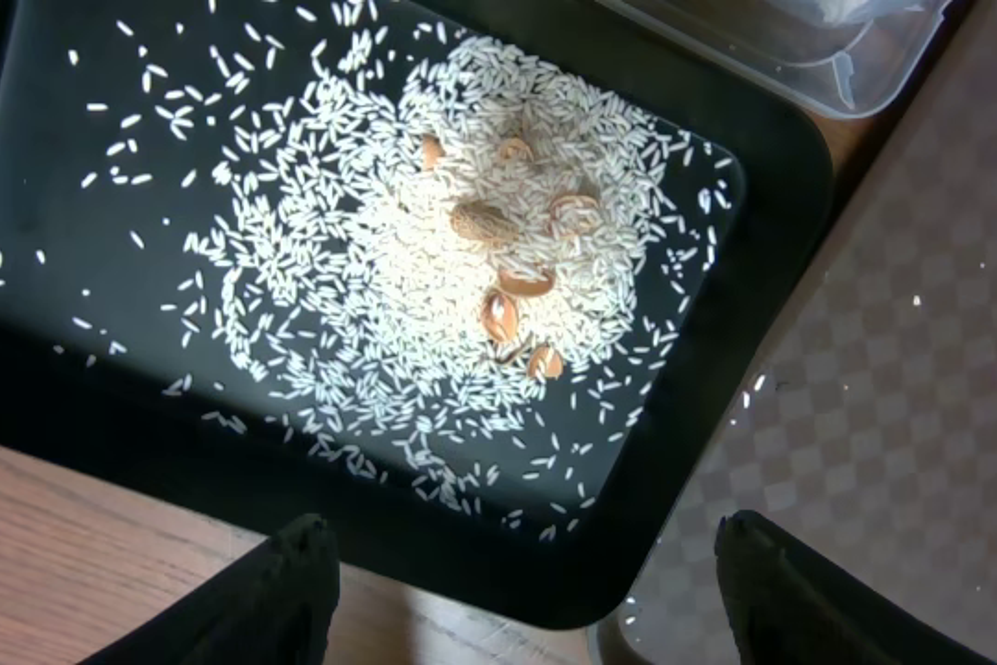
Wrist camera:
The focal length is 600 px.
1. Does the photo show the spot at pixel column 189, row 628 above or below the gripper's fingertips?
In the photo, the spot at pixel column 189, row 628 is below the gripper's fingertips.
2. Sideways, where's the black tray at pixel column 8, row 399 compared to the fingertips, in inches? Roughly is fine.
Close to 7 inches left.
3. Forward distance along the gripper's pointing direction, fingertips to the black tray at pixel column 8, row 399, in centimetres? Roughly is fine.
Something like 9 centimetres.
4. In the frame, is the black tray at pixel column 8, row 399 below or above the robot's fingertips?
In the frame, the black tray at pixel column 8, row 399 is above the robot's fingertips.
